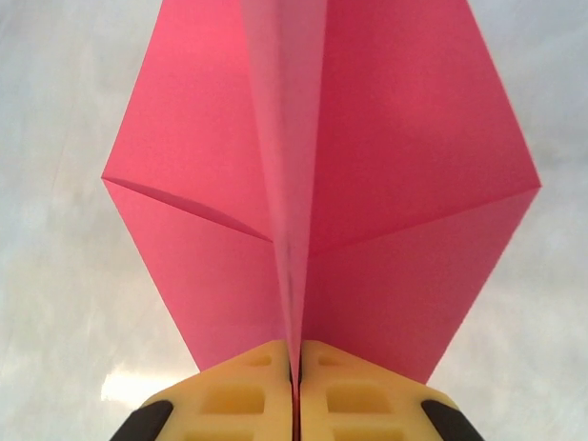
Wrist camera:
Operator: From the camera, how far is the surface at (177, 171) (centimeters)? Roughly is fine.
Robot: 10 cm from the camera.
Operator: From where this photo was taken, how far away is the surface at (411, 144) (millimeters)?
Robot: About 93 mm.
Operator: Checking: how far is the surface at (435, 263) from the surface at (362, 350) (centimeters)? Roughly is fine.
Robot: Straight line: 3 cm.
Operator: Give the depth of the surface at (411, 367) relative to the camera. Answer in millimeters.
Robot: That's 104 mm.
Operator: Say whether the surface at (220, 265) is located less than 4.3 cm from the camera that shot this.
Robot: No.
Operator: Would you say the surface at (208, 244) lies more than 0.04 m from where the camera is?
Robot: Yes.
